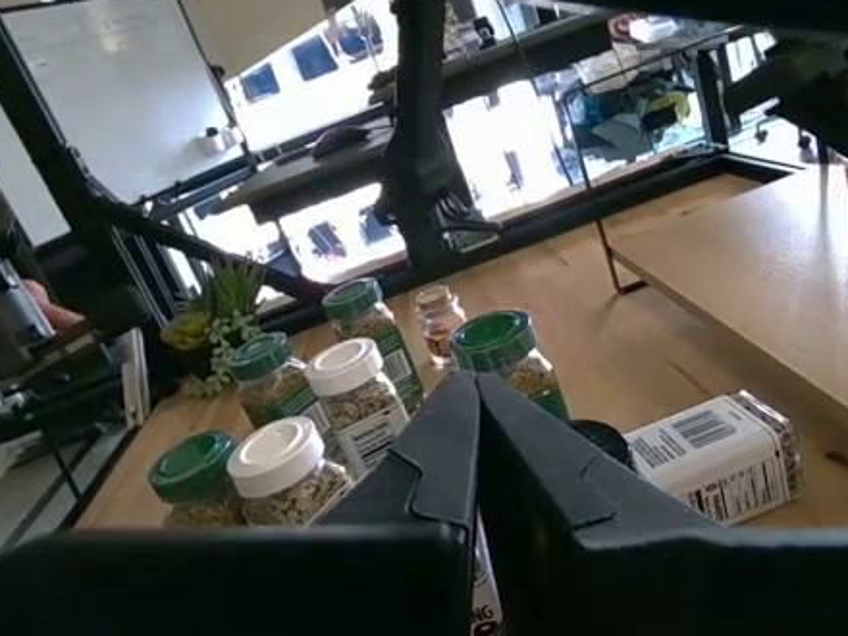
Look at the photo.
If a push sent the white-capped seasoning jar near (351,384) sliding toward the green-lidded jar near (496,338), which direction would it head from the camera's viewpoint, left or right?
a. left
b. right
b.
Would nudging the green-lidded jar near (496,338) rightward in the camera's view give it more room from the white-capped seasoning jar near (351,384)?
a. no
b. yes
b.
